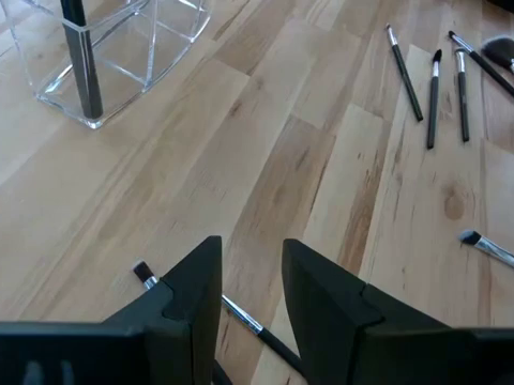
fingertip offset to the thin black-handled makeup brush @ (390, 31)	right: 6.8 inches, up: 3.9 inches and forward: 13.1 inches
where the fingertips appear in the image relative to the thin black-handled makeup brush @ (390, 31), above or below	below
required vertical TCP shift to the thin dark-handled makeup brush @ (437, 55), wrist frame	up: 2.9 inches
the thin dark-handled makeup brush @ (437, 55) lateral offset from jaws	right: 8.8 inches
